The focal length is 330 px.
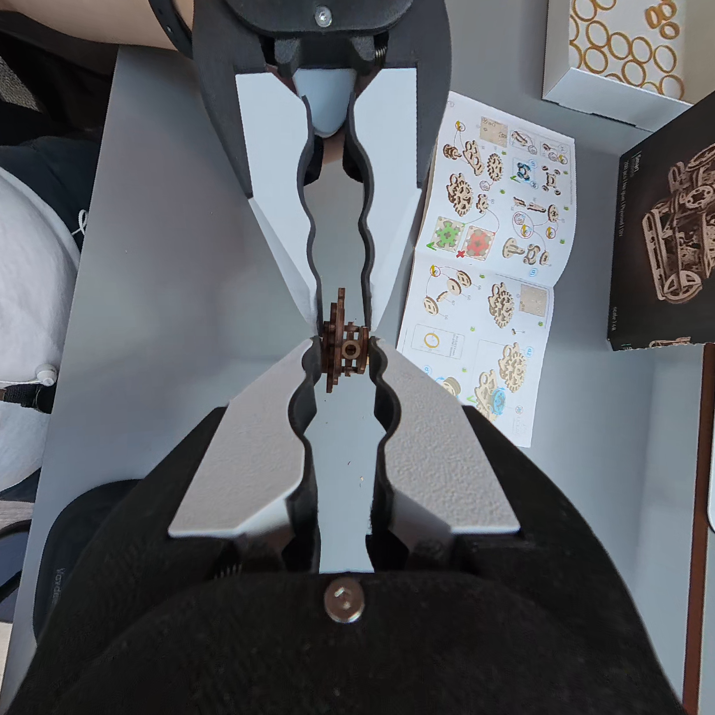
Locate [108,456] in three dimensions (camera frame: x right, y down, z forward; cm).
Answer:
(-18.1, 7.2, 23.3)

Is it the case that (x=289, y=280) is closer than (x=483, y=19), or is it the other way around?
(x=289, y=280)

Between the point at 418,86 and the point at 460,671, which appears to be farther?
the point at 418,86

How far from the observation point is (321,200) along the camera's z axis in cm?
28.2

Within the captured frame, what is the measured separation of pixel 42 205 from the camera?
1.026ft

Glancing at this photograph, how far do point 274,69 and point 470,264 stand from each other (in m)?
0.22

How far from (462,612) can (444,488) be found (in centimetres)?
2.5

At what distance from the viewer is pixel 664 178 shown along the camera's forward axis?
0.994 feet

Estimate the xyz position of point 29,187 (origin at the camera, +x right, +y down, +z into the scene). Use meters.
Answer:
(-0.314, -0.160, 0.314)

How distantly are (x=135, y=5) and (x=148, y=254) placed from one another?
5.72 inches

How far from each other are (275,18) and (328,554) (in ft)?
1.02

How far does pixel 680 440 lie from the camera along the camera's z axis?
1.125 ft

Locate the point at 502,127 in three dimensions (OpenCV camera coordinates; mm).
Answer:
(133, -213, 320)

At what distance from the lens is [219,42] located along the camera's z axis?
0.12 m

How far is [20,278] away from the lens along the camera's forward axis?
0.26m

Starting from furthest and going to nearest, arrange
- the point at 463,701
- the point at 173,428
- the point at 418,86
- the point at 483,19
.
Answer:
1. the point at 483,19
2. the point at 173,428
3. the point at 418,86
4. the point at 463,701

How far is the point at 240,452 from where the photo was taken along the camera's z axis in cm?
7.9

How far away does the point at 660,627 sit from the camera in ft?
1.06

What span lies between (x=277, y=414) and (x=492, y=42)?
0.42 m

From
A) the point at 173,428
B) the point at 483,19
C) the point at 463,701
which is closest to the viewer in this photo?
the point at 463,701

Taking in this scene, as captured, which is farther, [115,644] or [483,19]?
[483,19]

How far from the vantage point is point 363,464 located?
0.27m

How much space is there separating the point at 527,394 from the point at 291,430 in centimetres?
28.4
